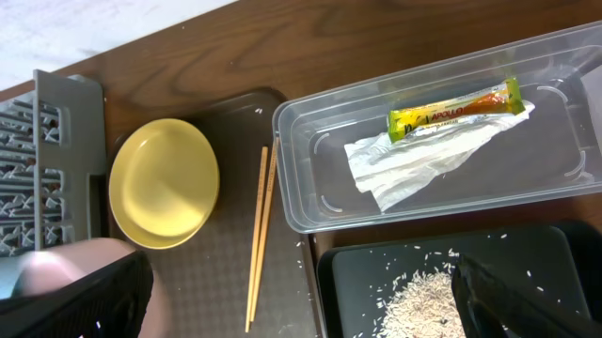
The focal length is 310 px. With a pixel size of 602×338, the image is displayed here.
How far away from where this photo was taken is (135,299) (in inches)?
3.44

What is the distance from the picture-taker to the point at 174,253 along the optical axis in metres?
0.435

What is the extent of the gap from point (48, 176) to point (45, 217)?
0.187ft

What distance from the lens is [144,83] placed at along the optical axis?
494 millimetres

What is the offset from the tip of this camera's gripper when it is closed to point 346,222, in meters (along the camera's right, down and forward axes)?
(0.058, 0.031, 0.273)

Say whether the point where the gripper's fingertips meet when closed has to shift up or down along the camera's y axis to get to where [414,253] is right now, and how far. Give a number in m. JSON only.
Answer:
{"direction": "down", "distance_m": 0.064}

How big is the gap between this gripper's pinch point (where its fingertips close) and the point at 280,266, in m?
0.309

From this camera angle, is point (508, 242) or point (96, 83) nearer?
point (508, 242)

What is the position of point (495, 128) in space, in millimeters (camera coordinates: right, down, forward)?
(206, -41, 317)

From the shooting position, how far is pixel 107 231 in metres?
0.469

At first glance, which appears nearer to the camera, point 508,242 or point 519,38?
point 508,242

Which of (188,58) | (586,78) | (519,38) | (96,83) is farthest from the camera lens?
(96,83)

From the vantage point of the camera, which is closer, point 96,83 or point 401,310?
point 401,310

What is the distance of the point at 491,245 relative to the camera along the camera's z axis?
1.072 ft

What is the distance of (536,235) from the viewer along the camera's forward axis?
1.038 feet

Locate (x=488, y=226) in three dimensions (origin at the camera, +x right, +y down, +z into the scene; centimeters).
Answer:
(20.8, 6.5, 33.2)

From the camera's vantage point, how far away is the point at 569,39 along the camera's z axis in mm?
265

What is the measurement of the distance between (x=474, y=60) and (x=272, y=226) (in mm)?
291

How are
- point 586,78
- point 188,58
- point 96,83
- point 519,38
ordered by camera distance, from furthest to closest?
point 96,83 → point 188,58 → point 519,38 → point 586,78

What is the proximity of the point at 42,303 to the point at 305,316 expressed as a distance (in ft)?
1.150

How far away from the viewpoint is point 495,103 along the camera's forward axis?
31.4 centimetres

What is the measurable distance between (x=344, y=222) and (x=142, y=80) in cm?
39.5

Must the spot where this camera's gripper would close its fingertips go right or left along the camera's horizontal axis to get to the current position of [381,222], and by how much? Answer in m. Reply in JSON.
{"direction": "right", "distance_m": 0.097}

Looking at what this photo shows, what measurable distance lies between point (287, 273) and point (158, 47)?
0.410 metres

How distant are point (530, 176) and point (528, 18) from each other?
18.5 cm

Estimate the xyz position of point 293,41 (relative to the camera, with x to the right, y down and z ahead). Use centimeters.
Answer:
(-0.8, -17.8, 42.9)

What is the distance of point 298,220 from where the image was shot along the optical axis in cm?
29.3
